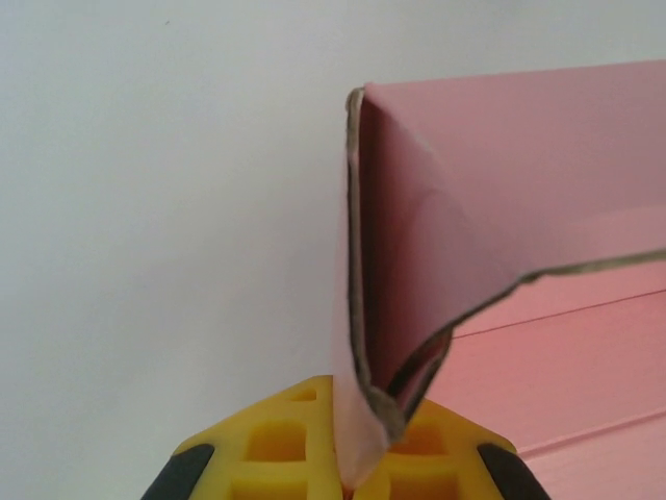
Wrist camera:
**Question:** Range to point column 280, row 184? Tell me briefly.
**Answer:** Maybe 0.287 m.

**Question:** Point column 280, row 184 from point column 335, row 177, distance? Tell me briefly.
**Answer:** Somewhere around 0.040 m.

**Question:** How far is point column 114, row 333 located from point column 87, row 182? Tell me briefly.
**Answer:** Just about 0.120 m.

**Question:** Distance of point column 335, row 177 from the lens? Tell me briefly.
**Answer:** About 0.279 m from the camera.

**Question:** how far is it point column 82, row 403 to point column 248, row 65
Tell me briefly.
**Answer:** My estimate is 0.283 m.

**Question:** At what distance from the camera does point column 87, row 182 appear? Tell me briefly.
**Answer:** 0.319 m or so.

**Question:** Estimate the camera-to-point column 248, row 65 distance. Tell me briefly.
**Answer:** Depth: 0.298 m.

